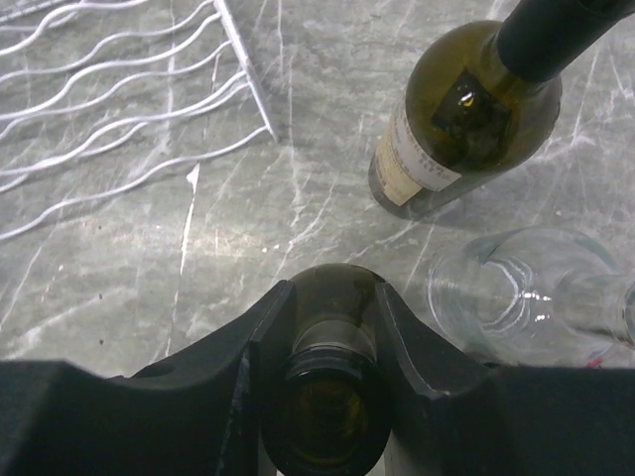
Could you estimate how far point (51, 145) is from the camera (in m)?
0.394

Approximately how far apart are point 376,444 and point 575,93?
428mm

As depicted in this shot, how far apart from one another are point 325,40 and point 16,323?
14.49 inches

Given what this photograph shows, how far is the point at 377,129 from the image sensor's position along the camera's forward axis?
39.4 cm

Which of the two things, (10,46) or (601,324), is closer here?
(601,324)

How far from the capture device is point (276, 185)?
1.279 feet

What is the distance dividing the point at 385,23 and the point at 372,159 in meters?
0.147

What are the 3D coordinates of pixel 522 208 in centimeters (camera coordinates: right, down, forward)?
(19.1, -2.7, 38.6)

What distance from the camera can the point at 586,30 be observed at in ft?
0.404

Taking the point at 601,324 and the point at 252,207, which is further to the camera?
the point at 252,207

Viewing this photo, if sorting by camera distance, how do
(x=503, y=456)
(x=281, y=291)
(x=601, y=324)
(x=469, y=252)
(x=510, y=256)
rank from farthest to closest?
(x=469, y=252)
(x=510, y=256)
(x=601, y=324)
(x=281, y=291)
(x=503, y=456)

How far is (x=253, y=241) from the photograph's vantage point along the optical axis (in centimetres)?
38.6

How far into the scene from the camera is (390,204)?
1.143 ft

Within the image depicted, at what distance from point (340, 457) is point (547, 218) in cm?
36.6

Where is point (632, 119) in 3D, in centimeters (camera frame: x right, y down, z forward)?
(30.7, -11.6, 39.3)

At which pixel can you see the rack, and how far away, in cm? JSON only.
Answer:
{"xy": [71, 89], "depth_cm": 39.7}

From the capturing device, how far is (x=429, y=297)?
14.92 inches

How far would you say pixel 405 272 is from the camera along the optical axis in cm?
38.2
